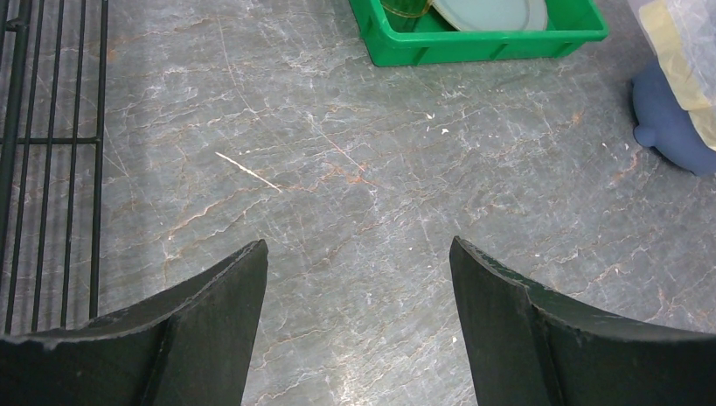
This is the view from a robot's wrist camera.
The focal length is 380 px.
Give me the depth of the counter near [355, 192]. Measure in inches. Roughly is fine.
15 inches
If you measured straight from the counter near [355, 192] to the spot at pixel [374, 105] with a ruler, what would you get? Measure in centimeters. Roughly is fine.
11 centimeters
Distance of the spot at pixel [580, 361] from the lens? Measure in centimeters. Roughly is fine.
6 centimeters
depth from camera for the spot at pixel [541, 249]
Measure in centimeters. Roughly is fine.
43 centimeters
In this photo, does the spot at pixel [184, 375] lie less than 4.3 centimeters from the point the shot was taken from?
no
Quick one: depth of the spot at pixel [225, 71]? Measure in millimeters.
379 millimeters
